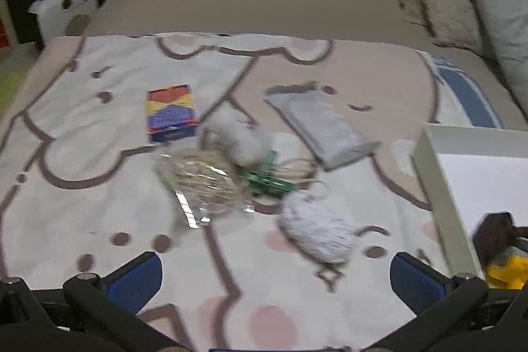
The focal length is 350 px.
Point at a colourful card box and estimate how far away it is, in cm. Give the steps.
Pixel: (171, 113)
Opposite edges: (146, 118), (195, 109)
Apparent span = sqrt((195 - 146)^2 + (118 - 109)^2) = 50 px
True span: about 6.4 cm
Distance = focal length * true span / apparent span = 350 * 6.4 / 50 = 44.8 cm
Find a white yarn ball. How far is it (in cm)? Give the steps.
Pixel: (316, 231)
Opposite edges: (282, 199), (348, 258)
Apparent span = sqrt((348 - 282)^2 + (258 - 199)^2) = 89 px
True span: about 8.4 cm
Distance = focal length * true span / apparent span = 350 * 8.4 / 89 = 33.0 cm
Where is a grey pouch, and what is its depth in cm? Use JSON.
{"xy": [318, 124], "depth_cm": 42.4}
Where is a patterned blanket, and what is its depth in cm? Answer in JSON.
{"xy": [44, 188], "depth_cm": 33.8}
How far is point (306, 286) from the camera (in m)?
0.309
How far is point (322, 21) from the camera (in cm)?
66.9
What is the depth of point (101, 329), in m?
0.070
